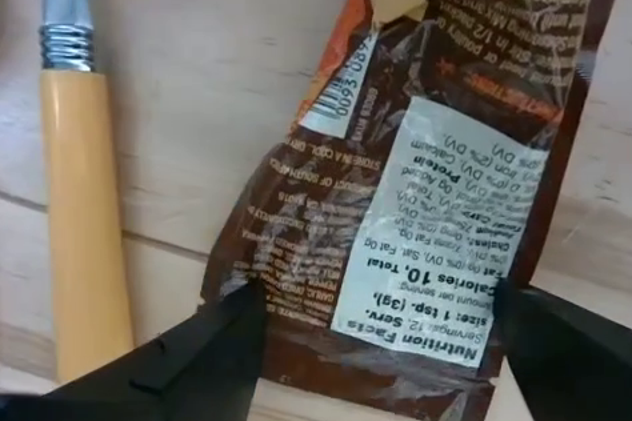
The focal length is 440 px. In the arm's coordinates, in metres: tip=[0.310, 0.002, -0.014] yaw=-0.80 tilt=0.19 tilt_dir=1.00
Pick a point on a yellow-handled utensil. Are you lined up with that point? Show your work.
Yellow-handled utensil: pixel (87, 220)
Going straight down, the gripper lands at: (392, 306)
Offset right in the picture ≈ -0.069 m
Offset up in the picture ≈ 0.022 m
Picture right, in the arm's axes = (cos(yaw), sin(yaw)) = (cos(-0.80), sin(-0.80)) = (0.697, -0.717)
Picture up, in the arm's axes = (-sin(yaw), cos(yaw)) = (0.717, 0.697)
Move = offset right * picture right + offset up * picture up = -0.069 * (0.697, -0.717) + 0.022 * (0.717, 0.697) = (-0.032, 0.065) m
Goal = tip + move = (0.310, 0.002) + (-0.032, 0.065) = (0.278, 0.067) m
Length of the move = sqrt((-0.032)^2 + 0.065^2) = 0.072 m
Lined up (within 0.02 m)? 0.072 >= 0.02, so no
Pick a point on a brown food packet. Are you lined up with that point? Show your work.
Brown food packet: pixel (432, 220)
Going straight down, the gripper lands at: (392, 306)
Offset right in the picture ≈ 0.008 m
Offset up in the picture ≈ 0.023 m
Picture right, in the arm's axes = (cos(yaw), sin(yaw)) = (cos(-0.80), sin(-0.80)) = (0.697, -0.717)
Picture up, in the arm's axes = (-sin(yaw), cos(yaw)) = (0.717, 0.697)
Move = offset right * picture right + offset up * picture up = 0.008 * (0.697, -0.717) + 0.023 * (0.717, 0.697) = (0.022, 0.010) m
Goal = tip + move = (0.310, 0.002) + (0.022, 0.010) = (0.332, 0.012) m
Length of the move = sqrt(0.022^2 + 0.010^2) = 0.024 m
Lined up (within 0.02 m)? 0.024 >= 0.02, so no
